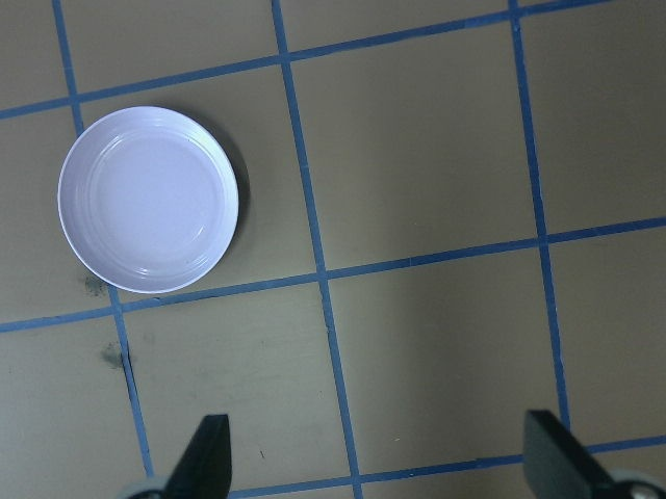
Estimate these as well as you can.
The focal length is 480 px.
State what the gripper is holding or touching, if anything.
The gripper isn't holding anything.

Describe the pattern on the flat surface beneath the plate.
The tan surface is marked with a grid of dark blue lines.

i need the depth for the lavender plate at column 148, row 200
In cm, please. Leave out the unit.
53.3

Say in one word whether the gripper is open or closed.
Open

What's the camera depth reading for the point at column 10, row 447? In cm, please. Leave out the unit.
57.4

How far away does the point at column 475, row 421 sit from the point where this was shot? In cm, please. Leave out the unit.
53.5

